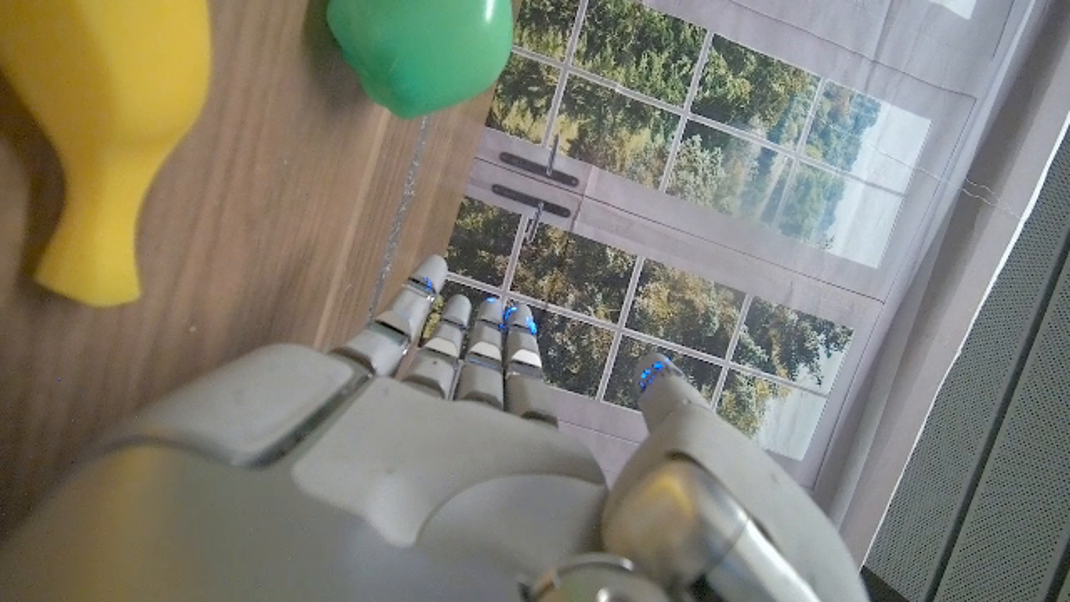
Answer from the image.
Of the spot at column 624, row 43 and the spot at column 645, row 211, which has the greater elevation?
The spot at column 645, row 211 is higher.
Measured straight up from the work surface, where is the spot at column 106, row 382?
Its height is 0.0 cm.
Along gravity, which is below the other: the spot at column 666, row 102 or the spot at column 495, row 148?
The spot at column 495, row 148 is lower.
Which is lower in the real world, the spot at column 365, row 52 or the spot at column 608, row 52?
It's the spot at column 365, row 52.
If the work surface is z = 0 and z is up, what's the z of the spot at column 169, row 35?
Its height is 2.5 cm.
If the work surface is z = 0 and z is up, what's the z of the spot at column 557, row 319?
Its height is 19.4 cm.
